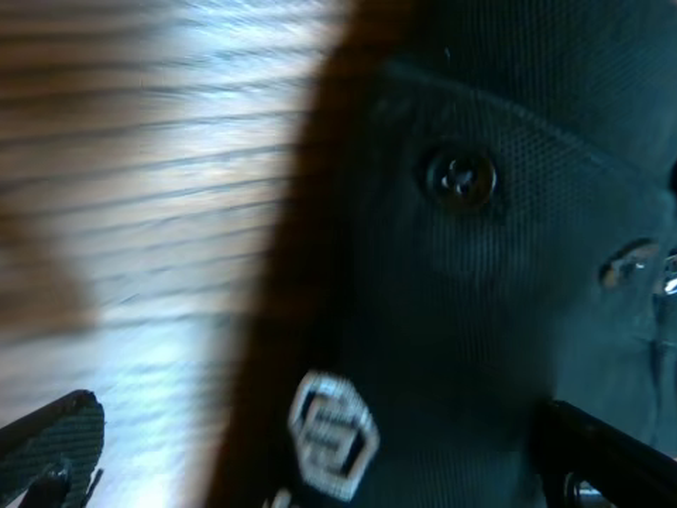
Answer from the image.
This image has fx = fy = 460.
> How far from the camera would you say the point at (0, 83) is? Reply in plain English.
It's 3.2 inches away.
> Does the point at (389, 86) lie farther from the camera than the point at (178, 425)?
Nope
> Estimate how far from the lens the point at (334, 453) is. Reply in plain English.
I'd say 3.9 inches.
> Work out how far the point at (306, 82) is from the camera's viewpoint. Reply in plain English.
About 4.1 inches.
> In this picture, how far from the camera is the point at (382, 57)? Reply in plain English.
4.3 inches from the camera.
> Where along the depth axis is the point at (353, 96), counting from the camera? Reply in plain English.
It's roughly 4.4 inches from the lens.
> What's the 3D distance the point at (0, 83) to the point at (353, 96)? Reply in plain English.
Approximately 2.8 inches.
